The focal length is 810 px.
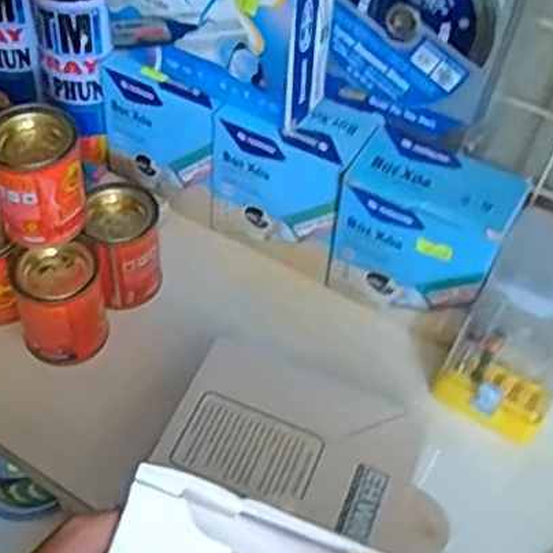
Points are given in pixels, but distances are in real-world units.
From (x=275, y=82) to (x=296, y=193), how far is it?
3.07 inches

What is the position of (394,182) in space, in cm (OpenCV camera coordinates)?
(6.7, -5.4, 48.4)

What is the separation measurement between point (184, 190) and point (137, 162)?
0.042m

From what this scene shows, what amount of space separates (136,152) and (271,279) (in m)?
0.134

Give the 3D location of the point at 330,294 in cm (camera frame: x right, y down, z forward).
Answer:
(3.6, 1.2, 56.9)

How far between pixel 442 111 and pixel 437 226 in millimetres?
81

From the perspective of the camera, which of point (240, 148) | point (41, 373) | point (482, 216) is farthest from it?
point (41, 373)

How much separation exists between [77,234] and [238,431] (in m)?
0.157

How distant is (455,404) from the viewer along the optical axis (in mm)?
513

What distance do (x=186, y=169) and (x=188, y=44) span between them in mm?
97

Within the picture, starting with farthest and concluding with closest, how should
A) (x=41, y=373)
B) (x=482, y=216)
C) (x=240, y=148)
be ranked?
(x=41, y=373) > (x=240, y=148) > (x=482, y=216)

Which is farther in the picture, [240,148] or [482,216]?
[240,148]

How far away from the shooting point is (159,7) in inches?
19.24

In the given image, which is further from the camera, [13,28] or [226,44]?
[13,28]

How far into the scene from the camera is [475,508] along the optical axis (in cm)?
47.7

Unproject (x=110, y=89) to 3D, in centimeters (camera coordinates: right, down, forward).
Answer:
(-11.6, -13.1, 55.6)

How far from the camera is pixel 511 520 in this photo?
0.477 meters

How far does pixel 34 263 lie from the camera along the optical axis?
486 millimetres

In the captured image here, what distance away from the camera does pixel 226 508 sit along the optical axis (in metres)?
0.320

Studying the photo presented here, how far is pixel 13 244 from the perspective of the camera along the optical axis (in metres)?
0.484

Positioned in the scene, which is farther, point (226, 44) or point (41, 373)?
point (41, 373)

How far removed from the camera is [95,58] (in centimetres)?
54.4

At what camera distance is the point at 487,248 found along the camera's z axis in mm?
471
